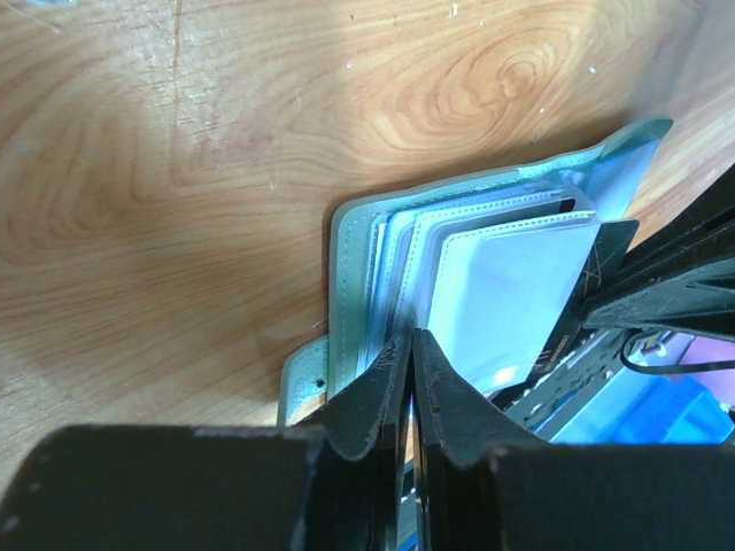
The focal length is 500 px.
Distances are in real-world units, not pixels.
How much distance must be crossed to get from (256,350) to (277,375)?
0.53 inches

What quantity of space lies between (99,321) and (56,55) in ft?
0.148

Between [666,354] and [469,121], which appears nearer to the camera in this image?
[469,121]

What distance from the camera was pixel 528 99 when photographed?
0.138 metres

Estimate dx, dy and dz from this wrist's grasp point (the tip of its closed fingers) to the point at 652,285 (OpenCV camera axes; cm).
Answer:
(7.9, -1.6, 0.2)

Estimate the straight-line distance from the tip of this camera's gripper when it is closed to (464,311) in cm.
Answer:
1.9

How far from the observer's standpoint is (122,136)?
79 mm

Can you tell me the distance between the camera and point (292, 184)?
103 mm

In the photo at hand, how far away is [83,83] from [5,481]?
0.076 meters

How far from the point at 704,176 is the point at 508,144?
23.3 centimetres

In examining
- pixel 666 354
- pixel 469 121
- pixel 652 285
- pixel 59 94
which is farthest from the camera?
pixel 666 354

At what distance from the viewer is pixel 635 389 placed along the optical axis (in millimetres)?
587

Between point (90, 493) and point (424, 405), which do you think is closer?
point (90, 493)

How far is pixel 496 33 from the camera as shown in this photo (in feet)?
0.382

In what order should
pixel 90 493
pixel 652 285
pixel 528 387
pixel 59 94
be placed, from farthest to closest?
pixel 528 387 > pixel 652 285 > pixel 59 94 > pixel 90 493

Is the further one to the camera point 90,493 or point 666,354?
point 666,354

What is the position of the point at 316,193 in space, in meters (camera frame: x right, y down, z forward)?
(-0.011, -0.018, 0.108)

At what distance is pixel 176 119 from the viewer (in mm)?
83

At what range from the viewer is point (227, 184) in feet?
0.309

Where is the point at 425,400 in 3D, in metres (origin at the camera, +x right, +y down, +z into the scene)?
(0.011, 0.023, 0.092)

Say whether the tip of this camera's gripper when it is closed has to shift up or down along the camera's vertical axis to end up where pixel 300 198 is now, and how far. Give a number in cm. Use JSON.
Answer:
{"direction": "up", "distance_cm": 3.5}

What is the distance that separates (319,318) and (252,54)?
0.222 ft

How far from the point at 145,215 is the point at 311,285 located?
44 mm

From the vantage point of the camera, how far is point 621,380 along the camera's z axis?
486 mm

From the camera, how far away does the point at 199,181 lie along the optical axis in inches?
3.56

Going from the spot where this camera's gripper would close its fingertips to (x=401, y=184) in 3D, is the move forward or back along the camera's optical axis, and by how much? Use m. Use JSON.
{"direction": "back", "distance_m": 0.025}

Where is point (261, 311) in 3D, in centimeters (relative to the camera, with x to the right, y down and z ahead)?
(-2.4, 0.8, 11.7)
